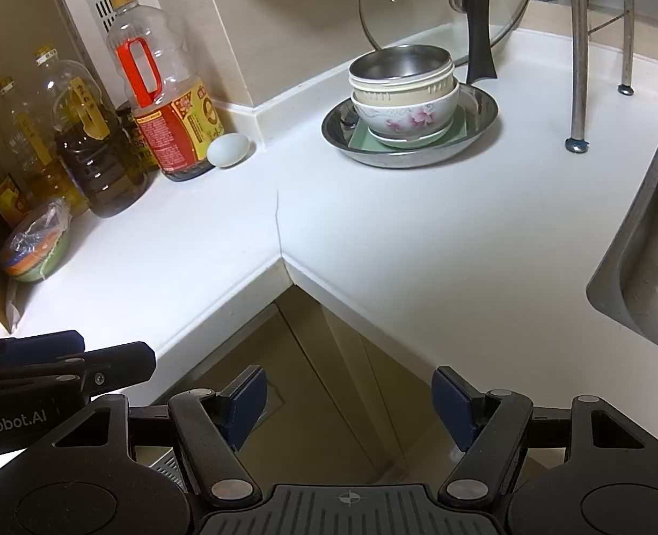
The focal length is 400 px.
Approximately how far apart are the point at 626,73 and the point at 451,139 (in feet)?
1.15

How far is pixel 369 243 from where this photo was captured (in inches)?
14.02

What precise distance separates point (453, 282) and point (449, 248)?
0.124 ft

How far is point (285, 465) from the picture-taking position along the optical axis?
58.1 cm

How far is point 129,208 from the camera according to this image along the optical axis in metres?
0.56

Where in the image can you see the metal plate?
(479, 132)

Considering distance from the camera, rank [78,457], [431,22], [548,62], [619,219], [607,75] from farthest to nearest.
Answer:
[431,22] → [548,62] → [607,75] → [619,219] → [78,457]

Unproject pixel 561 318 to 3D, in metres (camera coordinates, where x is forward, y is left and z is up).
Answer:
(0.253, -0.167, -0.036)

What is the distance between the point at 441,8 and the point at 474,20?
8.82 inches

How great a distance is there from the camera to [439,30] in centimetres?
65.5

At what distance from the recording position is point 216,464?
0.06 metres

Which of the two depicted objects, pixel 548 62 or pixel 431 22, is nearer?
pixel 548 62

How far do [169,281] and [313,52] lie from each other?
0.39m

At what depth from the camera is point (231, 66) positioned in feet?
1.62

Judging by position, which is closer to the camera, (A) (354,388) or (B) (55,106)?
(B) (55,106)

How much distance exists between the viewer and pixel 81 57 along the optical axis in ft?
1.69

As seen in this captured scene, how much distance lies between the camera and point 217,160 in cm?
52.3

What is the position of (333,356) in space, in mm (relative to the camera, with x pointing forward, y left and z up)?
(534, -5, -120)
